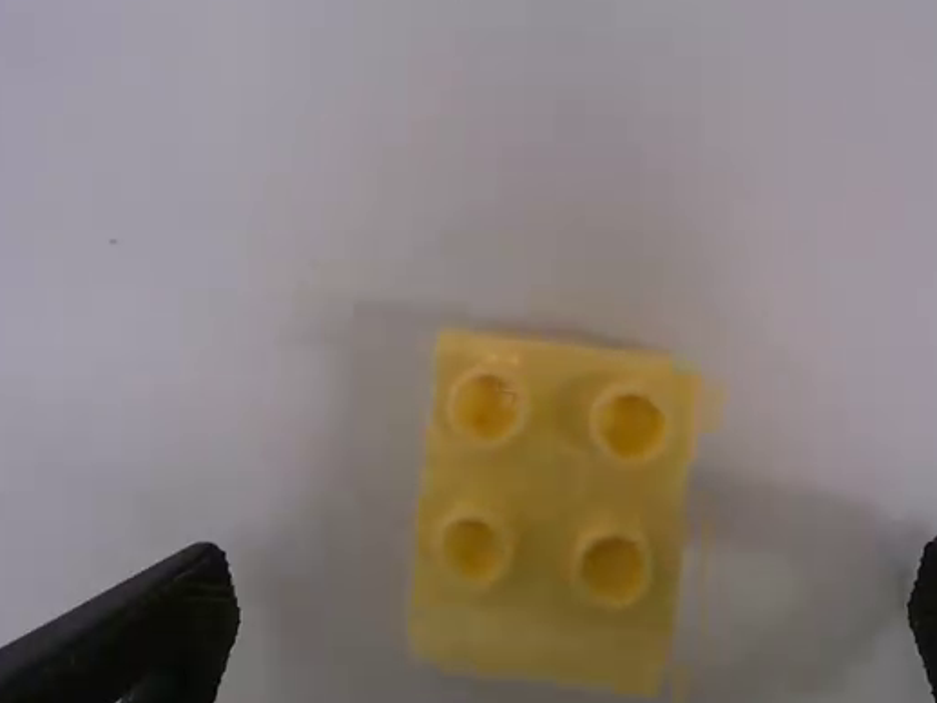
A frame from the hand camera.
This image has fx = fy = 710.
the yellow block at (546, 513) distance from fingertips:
14 millimeters
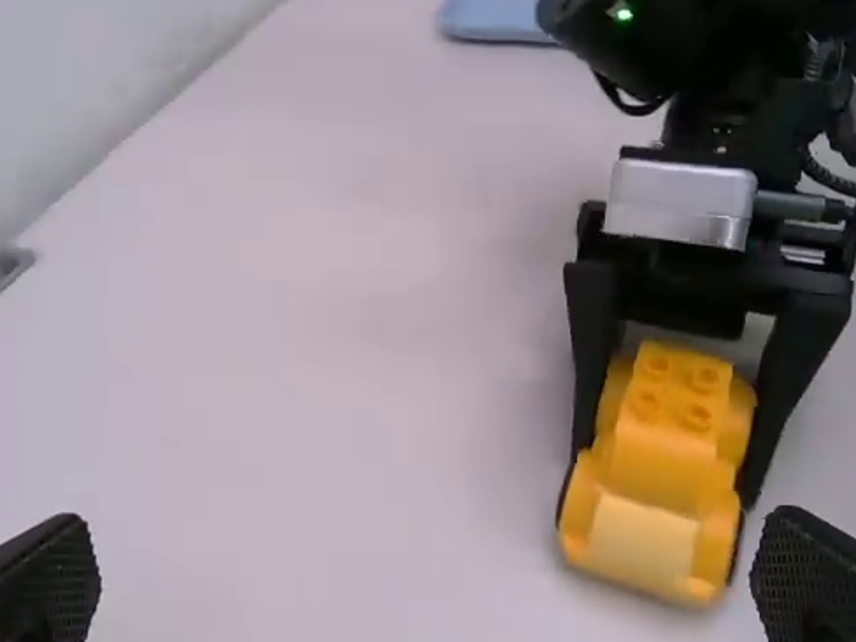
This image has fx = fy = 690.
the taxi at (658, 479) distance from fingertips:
159 millimeters
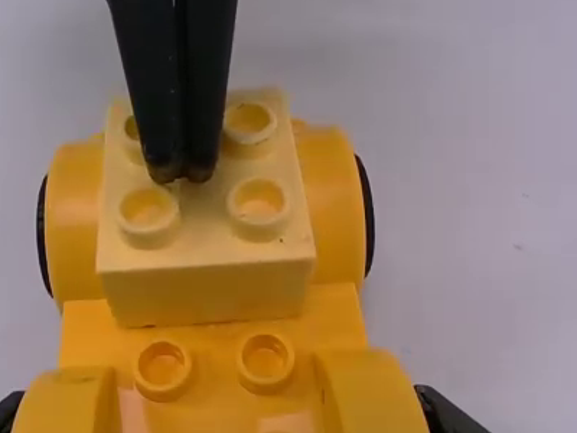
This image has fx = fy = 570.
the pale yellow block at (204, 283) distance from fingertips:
26 millimeters
